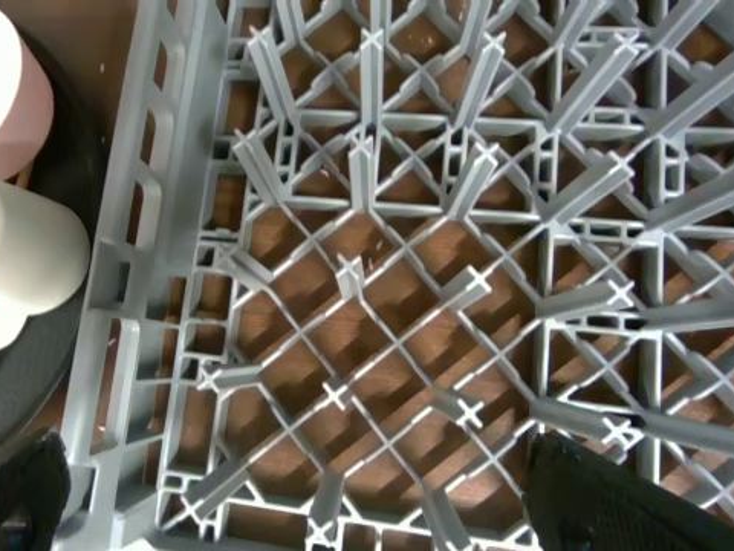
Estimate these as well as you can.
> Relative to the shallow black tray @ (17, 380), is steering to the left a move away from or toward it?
Toward
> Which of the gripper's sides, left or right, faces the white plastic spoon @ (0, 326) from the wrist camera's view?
Left
